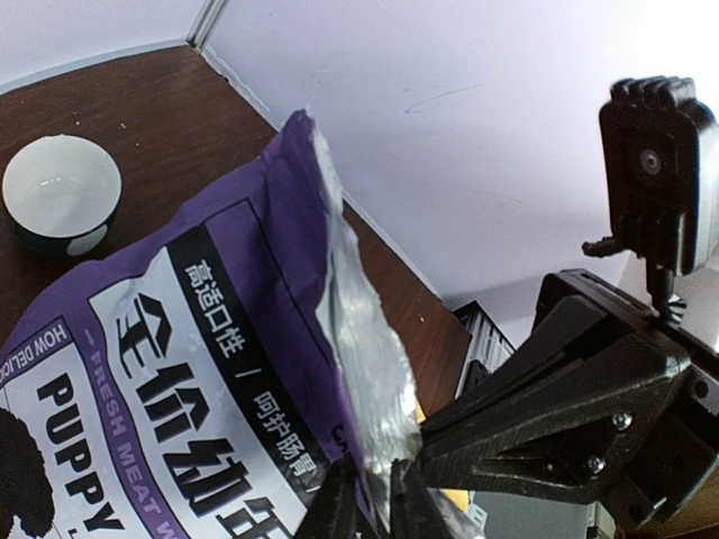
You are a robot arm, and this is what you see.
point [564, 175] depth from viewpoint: 19.4 in
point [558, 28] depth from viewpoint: 14.9 in
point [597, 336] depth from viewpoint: 4.3 in
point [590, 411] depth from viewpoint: 3.5 in
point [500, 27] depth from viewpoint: 16.1 in
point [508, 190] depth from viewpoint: 21.1 in
